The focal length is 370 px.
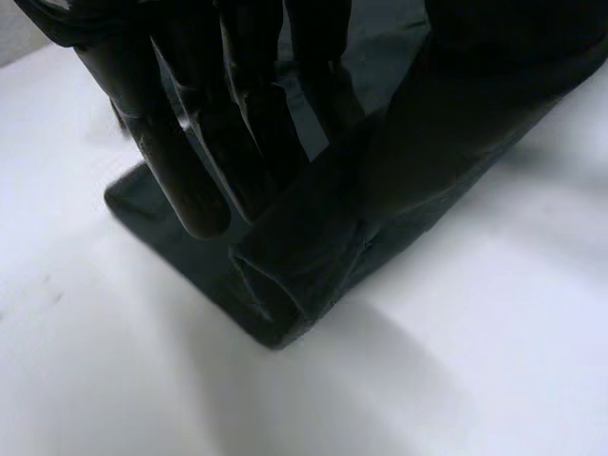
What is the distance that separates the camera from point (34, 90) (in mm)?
527

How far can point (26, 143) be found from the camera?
438 mm

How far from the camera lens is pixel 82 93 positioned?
19.44 inches

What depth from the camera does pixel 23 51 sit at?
24.23 inches

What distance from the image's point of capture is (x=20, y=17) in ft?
1.960

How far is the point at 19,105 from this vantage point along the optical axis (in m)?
0.505
